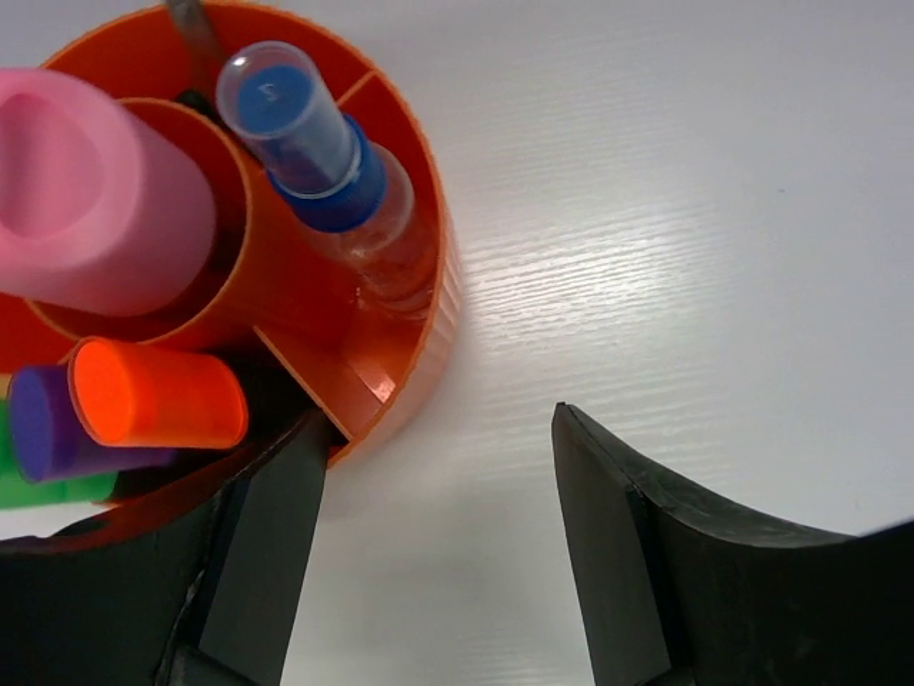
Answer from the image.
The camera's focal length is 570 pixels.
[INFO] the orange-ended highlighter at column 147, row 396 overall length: 3.6 centimetres.
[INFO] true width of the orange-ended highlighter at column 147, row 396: 2.1 centimetres.
